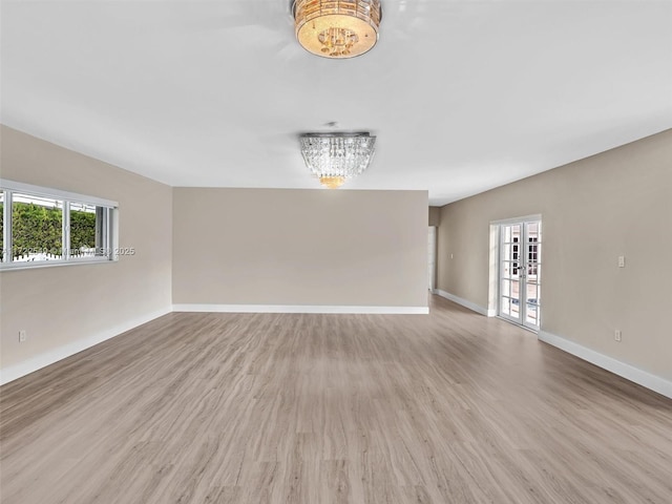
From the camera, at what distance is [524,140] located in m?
3.64

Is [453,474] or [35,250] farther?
[35,250]

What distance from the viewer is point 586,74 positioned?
2.24 m

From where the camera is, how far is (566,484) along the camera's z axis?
2.05 metres

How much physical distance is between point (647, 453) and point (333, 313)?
5.09 meters

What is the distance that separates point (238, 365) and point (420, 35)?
11.8ft

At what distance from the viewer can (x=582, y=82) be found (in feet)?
7.72

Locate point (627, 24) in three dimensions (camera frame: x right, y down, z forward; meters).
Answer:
(1.49, -1.16, 1.75)

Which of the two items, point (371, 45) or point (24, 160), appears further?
point (24, 160)

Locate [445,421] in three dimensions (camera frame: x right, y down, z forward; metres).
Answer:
(0.87, 1.35, 2.74)

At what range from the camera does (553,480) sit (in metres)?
2.09

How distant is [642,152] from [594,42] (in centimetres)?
245

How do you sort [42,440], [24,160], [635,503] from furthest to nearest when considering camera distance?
[24,160] → [42,440] → [635,503]

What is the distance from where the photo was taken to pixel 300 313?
693 centimetres

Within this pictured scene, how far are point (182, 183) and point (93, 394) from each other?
431 cm

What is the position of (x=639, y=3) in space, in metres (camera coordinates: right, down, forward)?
(1.43, -1.17, 1.62)

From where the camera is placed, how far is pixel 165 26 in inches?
70.8

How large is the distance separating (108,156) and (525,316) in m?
6.84

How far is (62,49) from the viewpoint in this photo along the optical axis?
201cm

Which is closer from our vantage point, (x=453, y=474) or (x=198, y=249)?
(x=453, y=474)

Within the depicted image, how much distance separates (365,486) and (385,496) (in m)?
0.13

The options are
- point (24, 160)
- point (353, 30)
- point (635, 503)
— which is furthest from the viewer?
point (24, 160)

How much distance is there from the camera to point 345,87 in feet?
8.14
